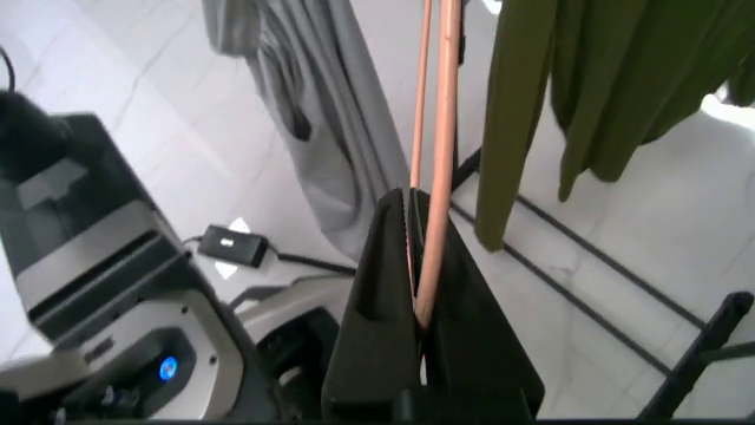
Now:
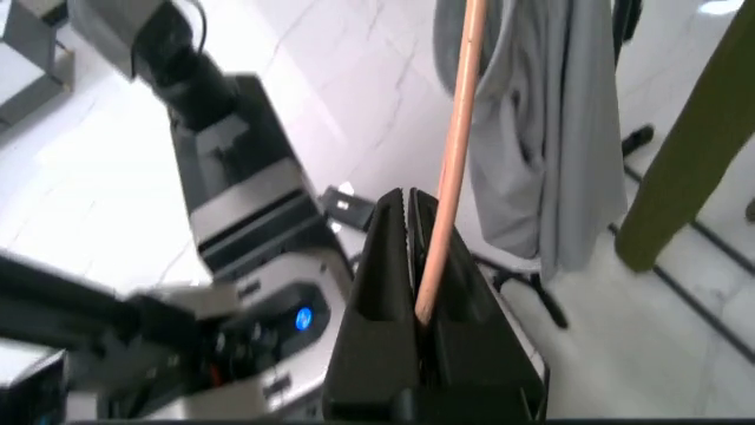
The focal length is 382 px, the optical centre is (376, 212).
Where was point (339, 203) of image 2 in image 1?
[222, 241]
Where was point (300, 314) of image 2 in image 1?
[164, 364]
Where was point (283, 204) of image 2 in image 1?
[135, 250]
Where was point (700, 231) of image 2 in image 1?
[547, 221]
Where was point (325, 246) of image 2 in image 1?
[186, 287]
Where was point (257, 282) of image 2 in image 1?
[109, 340]
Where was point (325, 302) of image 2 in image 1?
[190, 348]
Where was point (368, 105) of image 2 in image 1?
[245, 137]
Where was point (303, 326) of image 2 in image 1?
[169, 376]
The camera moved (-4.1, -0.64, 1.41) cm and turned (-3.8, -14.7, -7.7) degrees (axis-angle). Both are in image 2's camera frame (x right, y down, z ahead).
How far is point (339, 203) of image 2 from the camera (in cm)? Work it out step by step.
In image 1: (222, 241)
Lens distortion: small
With the camera's turn undone = (222, 241) rotated by (3.8, 14.7, 7.7) degrees = (327, 201)
Disparity in x = 327 - 339 = -12 px
Pixels from centre = 327 - 376 = -49 px
Depth = (focal length * move right - pixels from centre * move ahead) / disparity = (382 * (-4.1) - (-49) * 1.41) / (-12) = (-1566.2 - (-69.09)) / (-12) = -1497.11 / (-12) = 124.8 cm
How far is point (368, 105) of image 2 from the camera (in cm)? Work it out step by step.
In image 1: (245, 137)
Lens distortion: small
With the camera's turn undone = (245, 137) rotated by (3.8, 14.7, 7.7) degrees = (359, 105)
Disparity in x = 359 - 368 = -9 px, too small to triangulate
Estimated depth: about 146.8 cm
